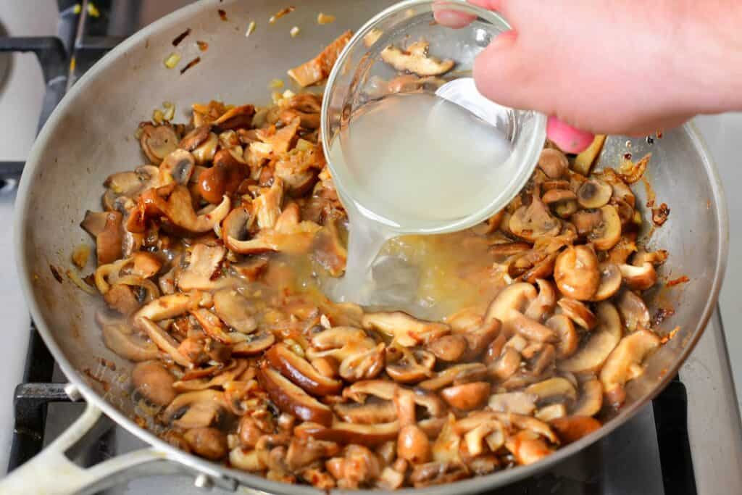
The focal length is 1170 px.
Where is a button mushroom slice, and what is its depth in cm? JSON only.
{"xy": [359, 433], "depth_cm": 48.0}
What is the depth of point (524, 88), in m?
0.44
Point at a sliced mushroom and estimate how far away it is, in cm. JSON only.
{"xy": [405, 327], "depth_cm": 53.0}
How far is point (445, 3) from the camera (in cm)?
51.2
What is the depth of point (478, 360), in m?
0.52
